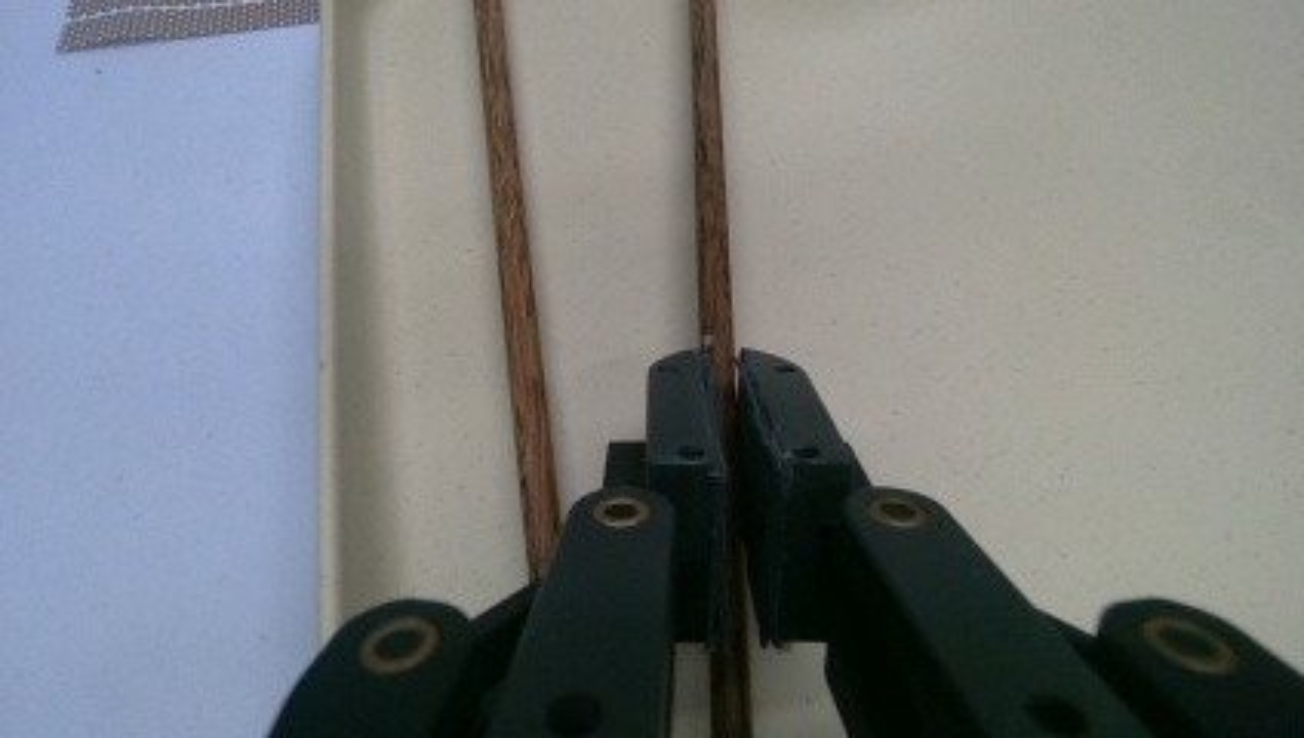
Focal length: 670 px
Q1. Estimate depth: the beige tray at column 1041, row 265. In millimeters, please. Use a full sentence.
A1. Relative to the camera, the beige tray at column 1041, row 265 sits at a depth of 135 mm.

